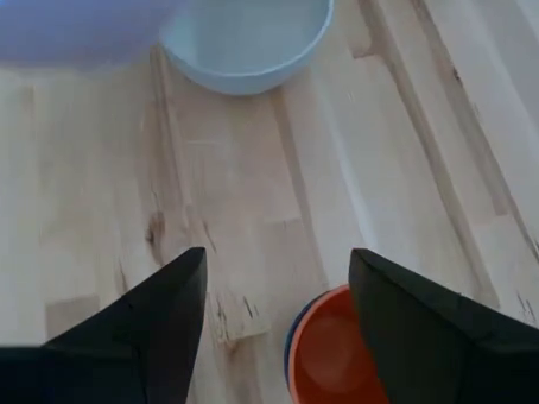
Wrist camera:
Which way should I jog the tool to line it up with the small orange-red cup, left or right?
right
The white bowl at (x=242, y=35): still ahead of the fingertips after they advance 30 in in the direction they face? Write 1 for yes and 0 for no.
0
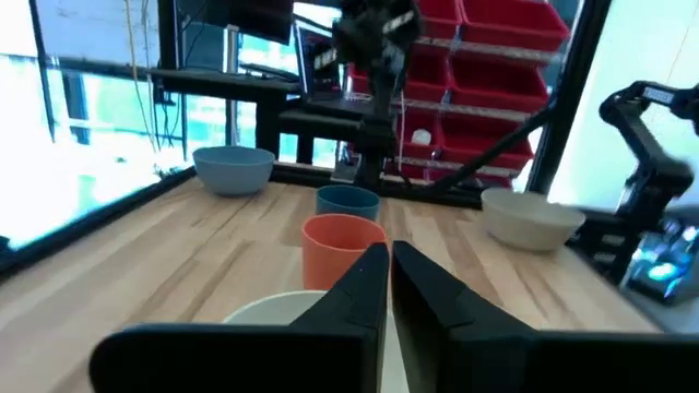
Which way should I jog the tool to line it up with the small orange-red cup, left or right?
left
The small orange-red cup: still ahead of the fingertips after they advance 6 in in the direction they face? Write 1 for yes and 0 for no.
1
